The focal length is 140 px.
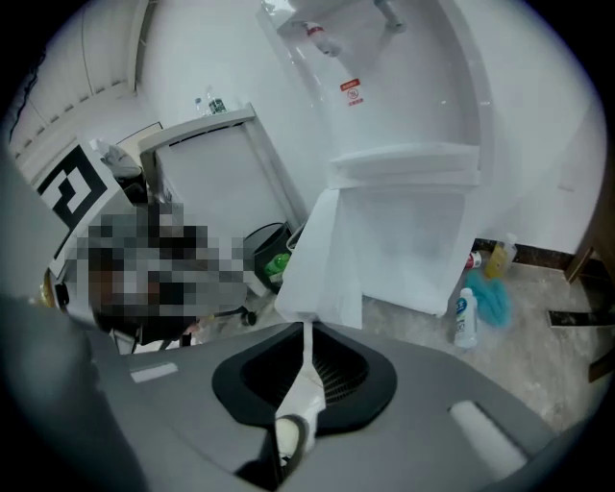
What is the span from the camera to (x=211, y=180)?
18.50 inches

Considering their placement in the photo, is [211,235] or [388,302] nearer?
[388,302]

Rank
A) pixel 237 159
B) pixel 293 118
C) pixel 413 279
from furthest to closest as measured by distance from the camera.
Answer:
pixel 237 159 > pixel 293 118 > pixel 413 279

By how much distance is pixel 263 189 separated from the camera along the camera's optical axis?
26.19 inches

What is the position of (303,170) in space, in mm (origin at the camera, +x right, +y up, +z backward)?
(-22, 338, -584)

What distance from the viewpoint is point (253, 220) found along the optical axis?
64.2 cm

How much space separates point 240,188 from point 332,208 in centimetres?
52.1

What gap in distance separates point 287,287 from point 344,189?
23.1 centimetres

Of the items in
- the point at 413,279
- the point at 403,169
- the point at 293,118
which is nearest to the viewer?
the point at 403,169

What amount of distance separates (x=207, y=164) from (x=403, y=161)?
62.0cm

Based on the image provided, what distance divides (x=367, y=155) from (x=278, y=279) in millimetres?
583

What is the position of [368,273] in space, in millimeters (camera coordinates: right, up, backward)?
(189, -77, -432)

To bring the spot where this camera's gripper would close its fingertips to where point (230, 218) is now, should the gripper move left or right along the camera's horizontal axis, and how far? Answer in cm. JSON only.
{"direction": "left", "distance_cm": 31.7}

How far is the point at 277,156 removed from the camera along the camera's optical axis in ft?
1.96

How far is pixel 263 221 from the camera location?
68.8cm

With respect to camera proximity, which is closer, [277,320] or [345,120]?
[345,120]

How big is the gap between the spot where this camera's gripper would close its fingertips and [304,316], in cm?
0.5

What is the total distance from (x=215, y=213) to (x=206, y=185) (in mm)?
113

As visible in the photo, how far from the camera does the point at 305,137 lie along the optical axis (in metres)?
0.47

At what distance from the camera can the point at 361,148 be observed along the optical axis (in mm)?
219

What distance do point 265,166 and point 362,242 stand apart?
572 millimetres

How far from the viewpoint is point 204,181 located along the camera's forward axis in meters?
0.45

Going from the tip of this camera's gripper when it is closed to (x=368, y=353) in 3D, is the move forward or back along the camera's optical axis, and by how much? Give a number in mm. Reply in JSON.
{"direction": "back", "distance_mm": 51}

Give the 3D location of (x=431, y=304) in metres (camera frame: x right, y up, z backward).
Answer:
(0.352, -0.158, -0.325)

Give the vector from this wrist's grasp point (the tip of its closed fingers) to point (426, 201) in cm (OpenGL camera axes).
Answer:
(23.2, 14.4, -11.9)

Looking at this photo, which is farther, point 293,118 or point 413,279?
point 293,118

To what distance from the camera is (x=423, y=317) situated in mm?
347
